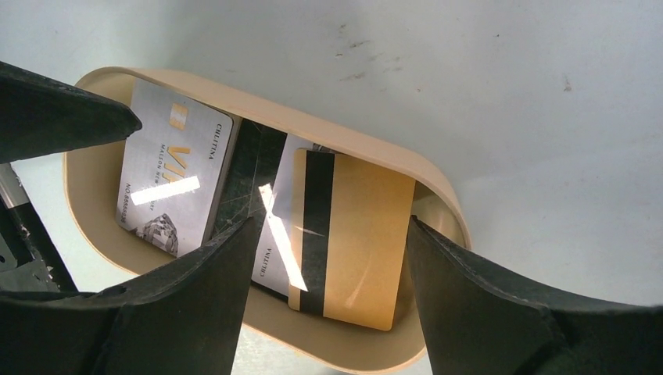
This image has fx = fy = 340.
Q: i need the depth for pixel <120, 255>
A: It's 18 centimeters away.
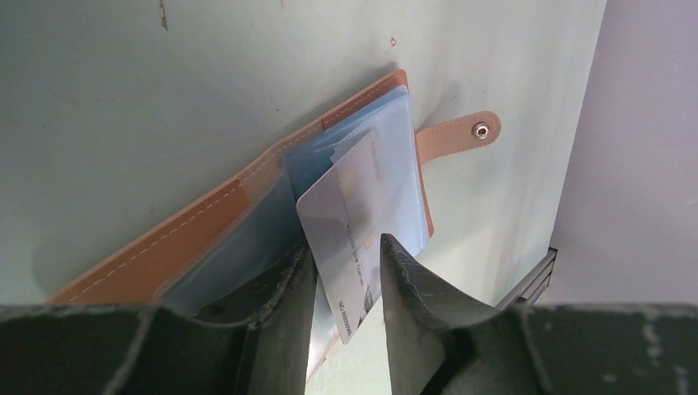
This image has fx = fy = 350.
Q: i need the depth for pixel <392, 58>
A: It's 17 centimeters away.
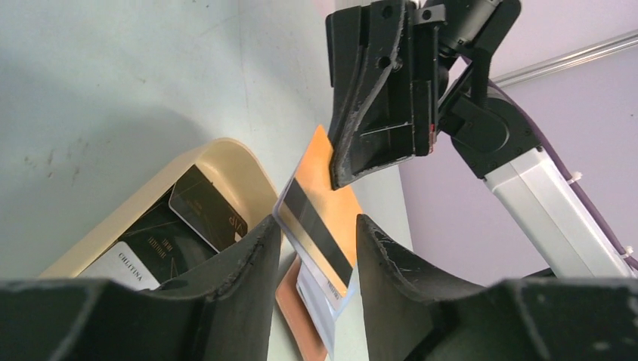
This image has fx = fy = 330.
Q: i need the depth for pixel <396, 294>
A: It's 7 centimeters away.
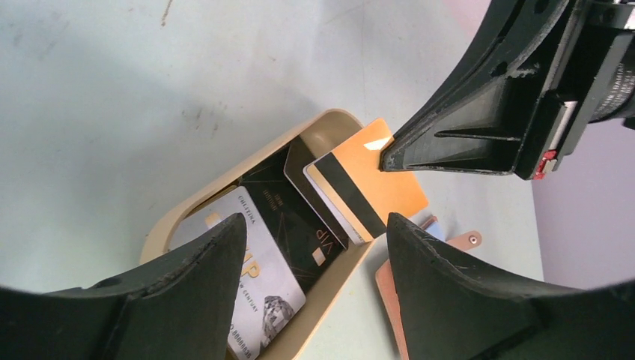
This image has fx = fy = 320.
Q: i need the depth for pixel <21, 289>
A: It's 14 centimeters away.
